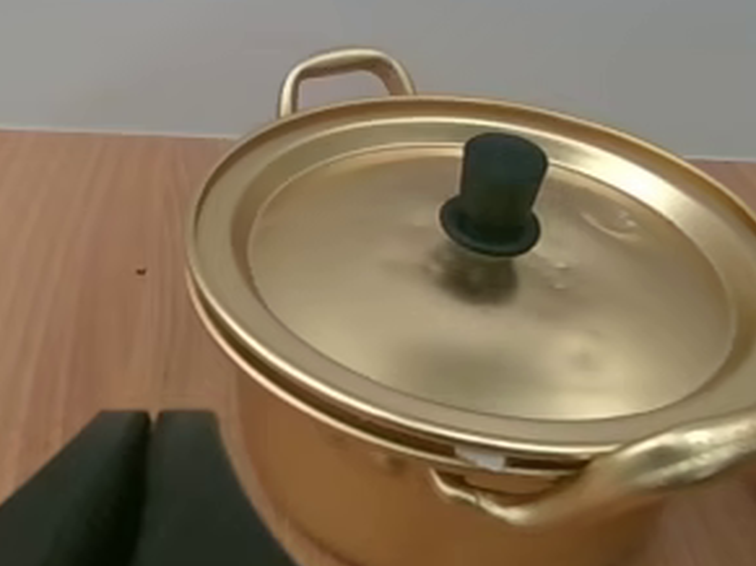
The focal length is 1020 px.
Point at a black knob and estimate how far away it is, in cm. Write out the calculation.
Pixel: (492, 219)
Edges: (486, 255), (500, 134)
Span in pixels = √((500 - 486)² + (255 - 134)²) = 122 px
True span ≈ 3.3 cm
Depth = focal length × true span / span in pixels = 1020 × 3.3 / 122 = 27.6 cm
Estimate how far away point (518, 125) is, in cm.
34.8
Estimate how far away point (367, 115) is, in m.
0.34
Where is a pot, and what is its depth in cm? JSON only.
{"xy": [502, 328], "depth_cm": 25.2}
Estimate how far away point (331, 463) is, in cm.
25.0
